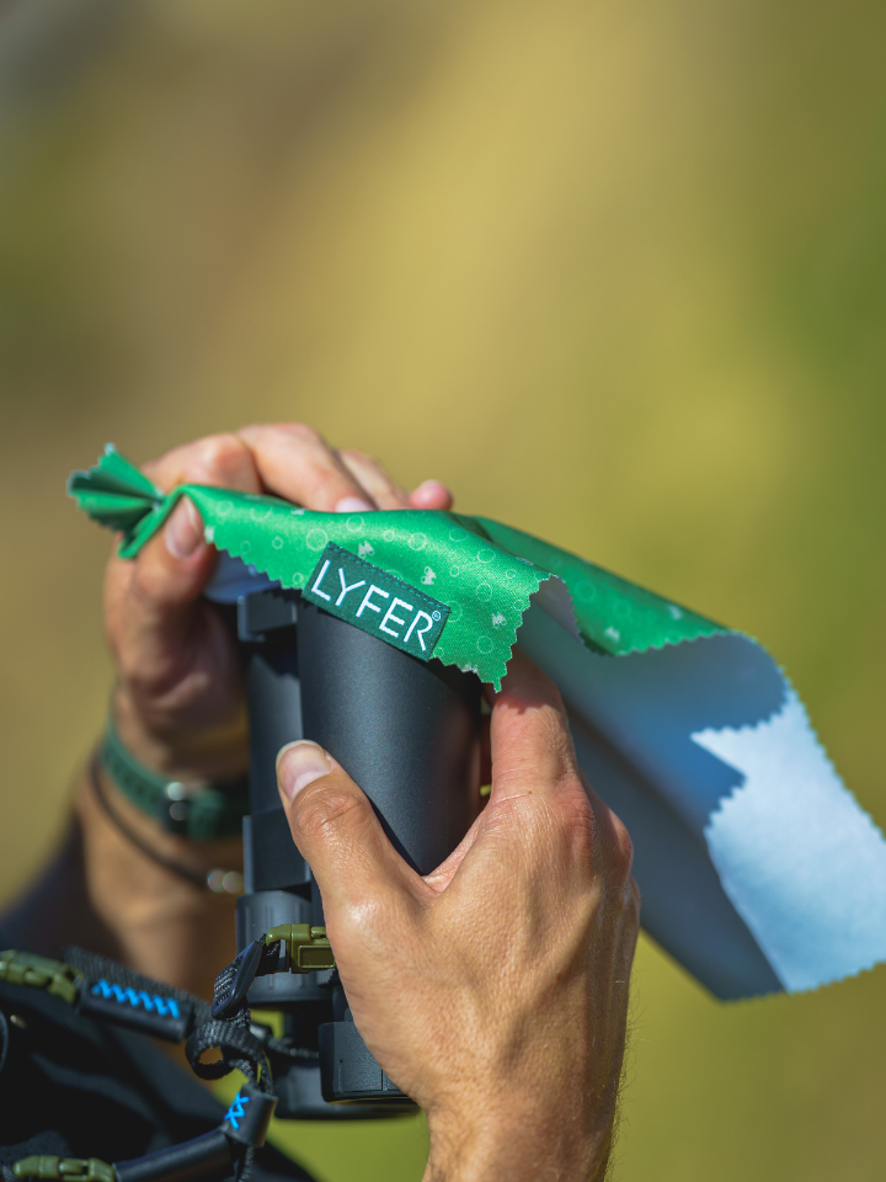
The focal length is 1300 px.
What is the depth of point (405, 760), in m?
0.317
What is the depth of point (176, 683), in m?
0.447
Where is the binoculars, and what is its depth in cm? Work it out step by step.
Location: (403, 788)
Edges: (321, 1117), (355, 629)
Size in the image = √((355 − 321)² + (1117 − 629)²) = 489 px
Physical size ≈ 12.2 cm
Distance from the camera = focal length × physical size / size in the image = 1300 × 12.2 / 489 = 32.4 cm
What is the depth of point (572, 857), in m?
0.306
